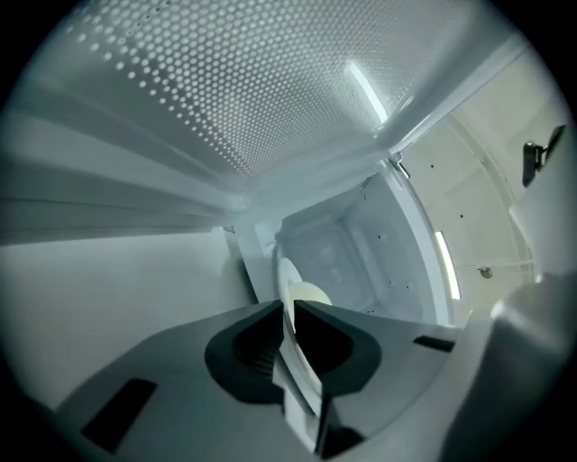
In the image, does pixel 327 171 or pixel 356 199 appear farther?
pixel 356 199

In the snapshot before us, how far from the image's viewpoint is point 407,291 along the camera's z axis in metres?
0.190

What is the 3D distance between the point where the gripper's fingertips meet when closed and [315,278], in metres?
0.296

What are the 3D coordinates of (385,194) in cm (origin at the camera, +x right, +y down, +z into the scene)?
(13.2, -5.1, 15.4)

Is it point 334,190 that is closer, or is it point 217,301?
point 217,301

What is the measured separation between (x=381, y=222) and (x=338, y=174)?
0.131 metres

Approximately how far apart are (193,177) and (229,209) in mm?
47

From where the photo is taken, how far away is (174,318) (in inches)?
2.70

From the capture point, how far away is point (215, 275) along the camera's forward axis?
0.432ft

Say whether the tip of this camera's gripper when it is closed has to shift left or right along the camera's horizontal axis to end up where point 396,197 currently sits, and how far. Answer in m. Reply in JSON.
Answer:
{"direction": "right", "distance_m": 0.127}

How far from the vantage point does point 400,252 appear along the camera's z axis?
6.78 inches

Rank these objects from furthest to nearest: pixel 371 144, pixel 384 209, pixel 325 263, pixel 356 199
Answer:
pixel 325 263, pixel 356 199, pixel 384 209, pixel 371 144

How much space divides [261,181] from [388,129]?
0.116m

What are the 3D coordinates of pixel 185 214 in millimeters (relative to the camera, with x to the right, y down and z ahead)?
(-64, -12, 75)

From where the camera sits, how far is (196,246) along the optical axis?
0.397ft

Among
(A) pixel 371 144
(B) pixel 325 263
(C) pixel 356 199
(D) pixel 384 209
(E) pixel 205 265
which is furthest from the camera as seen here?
(B) pixel 325 263

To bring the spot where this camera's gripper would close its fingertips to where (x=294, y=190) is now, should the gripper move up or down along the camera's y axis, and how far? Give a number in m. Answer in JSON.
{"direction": "up", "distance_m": 0.095}

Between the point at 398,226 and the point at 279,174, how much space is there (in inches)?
6.62

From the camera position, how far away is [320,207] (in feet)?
0.928

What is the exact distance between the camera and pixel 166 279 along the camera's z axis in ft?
0.252

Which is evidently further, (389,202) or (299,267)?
(299,267)

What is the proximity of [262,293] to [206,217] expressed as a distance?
102 mm

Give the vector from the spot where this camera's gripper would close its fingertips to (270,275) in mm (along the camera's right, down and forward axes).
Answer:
(-25, -5, 39)

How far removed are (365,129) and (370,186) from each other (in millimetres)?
119

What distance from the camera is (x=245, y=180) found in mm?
92

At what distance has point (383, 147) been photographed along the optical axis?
102mm

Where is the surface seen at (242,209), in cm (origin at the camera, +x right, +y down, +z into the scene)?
(-4.0, -2.1, 12.0)
